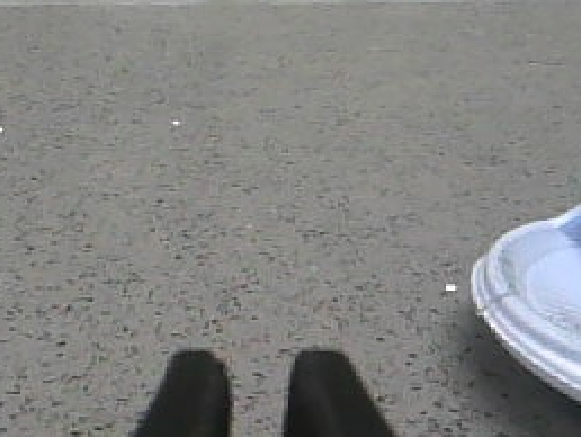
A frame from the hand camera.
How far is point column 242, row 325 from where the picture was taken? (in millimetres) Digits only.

322

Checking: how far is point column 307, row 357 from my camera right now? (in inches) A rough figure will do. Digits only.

4

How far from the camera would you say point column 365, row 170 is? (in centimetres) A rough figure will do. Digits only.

42

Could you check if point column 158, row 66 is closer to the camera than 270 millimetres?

no

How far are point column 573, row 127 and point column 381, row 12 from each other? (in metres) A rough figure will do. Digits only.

0.19

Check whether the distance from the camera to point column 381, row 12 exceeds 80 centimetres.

no

